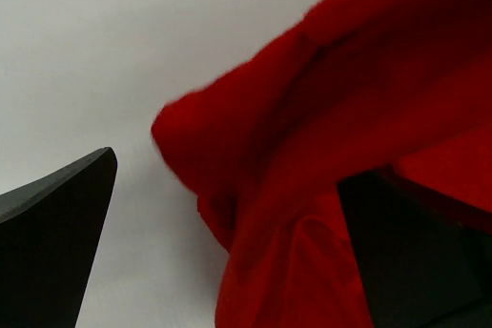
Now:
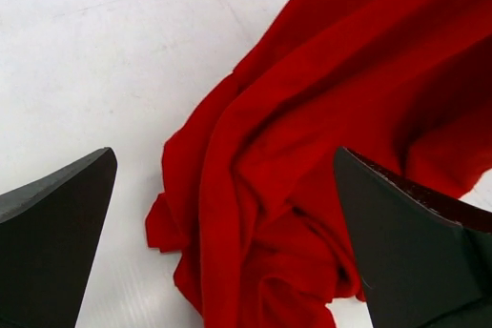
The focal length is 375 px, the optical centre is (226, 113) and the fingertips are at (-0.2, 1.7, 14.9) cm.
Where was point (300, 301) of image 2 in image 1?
[341, 252]
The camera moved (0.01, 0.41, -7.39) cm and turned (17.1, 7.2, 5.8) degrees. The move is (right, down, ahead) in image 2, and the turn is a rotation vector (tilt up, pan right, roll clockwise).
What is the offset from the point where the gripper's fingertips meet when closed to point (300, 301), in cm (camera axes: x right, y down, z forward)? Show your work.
Same point in image 1: (341, 252)
Lens distortion: small
With the camera's turn undone = (341, 252) rotated by (-17.1, -7.2, -5.8) degrees = (327, 379)
Parallax in y = 379 − 301 = 78 px
Pixels from centre = 379 − 113 = 266 px
Depth = (focal length × move down − pixels from centre × move ahead) ÷ parallax = (375 × 0.41 − 266 × (-7.39)) ÷ 78 = (153.75 − (-1965.74)) ÷ 78 = 2119.49 ÷ 78 = 27.2 cm
Right of the camera ≈ 5.4 cm
Down from the camera ≈ 13.8 cm
From the fingertips = (right, down, depth) − fingertips = (5.4, 13.8, 27.2) − (-0.2, 1.7, 14.9) = (5.6, 12.1, 12.3) cm
Between the fingers? no
